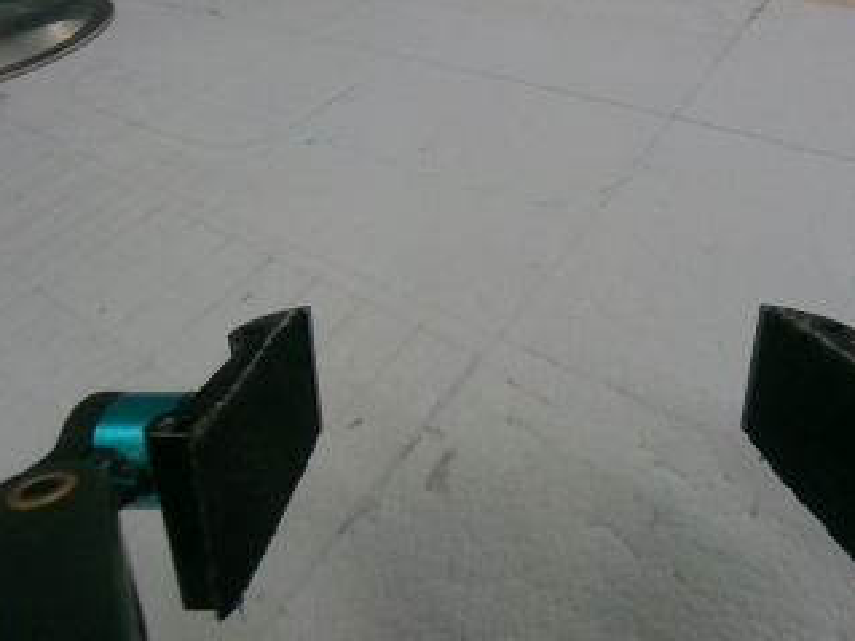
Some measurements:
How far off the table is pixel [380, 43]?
0 centimetres

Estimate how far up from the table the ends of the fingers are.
3 centimetres

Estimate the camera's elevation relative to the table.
12 centimetres

